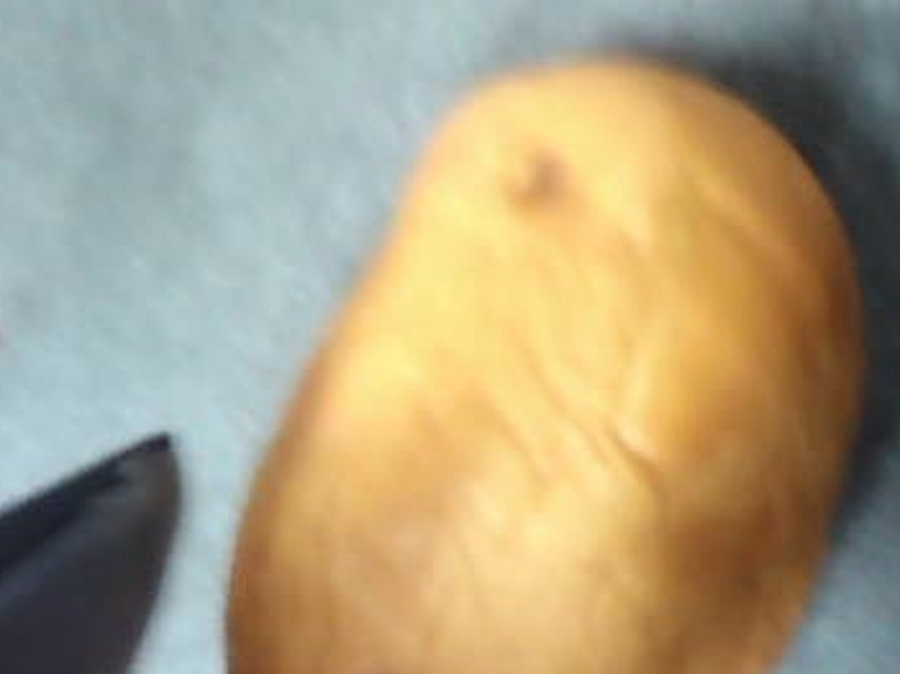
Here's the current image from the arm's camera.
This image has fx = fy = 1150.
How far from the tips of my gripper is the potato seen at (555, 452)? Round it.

About 3 cm from the potato seen at (555, 452).

